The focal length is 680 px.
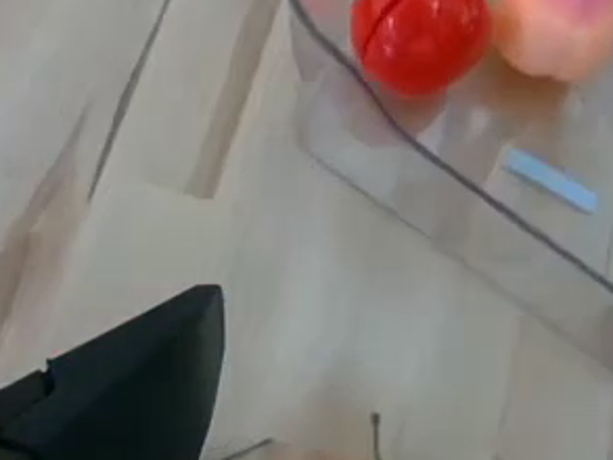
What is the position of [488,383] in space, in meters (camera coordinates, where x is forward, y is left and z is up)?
(0.265, -0.072, -0.061)

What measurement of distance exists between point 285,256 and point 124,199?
6.6 cm

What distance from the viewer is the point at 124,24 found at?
28.4cm

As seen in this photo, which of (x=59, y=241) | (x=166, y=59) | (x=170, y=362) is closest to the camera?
(x=170, y=362)

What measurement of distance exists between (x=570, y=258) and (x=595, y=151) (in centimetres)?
5.2

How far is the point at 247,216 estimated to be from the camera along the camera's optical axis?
271mm

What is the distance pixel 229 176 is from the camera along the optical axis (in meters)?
0.274

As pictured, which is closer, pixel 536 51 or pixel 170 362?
pixel 170 362

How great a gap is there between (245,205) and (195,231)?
22mm

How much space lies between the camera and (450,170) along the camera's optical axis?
0.284m

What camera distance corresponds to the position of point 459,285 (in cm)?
27.3

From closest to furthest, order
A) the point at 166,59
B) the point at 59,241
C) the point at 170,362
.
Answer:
the point at 170,362 → the point at 59,241 → the point at 166,59

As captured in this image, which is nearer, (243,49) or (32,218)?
(32,218)

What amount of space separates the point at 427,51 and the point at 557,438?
15.9 cm

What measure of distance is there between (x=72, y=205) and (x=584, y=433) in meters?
0.219

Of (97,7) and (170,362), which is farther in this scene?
(97,7)

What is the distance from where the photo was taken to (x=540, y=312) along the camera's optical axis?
274mm

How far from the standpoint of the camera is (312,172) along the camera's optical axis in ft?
0.912

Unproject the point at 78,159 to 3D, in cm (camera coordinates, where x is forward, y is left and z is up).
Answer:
(27.0, 8.7, 2.7)

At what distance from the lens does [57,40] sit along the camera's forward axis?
0.917 feet

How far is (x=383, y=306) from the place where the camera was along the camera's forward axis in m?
0.268

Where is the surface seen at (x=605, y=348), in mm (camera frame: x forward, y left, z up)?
(273, -124, -49)
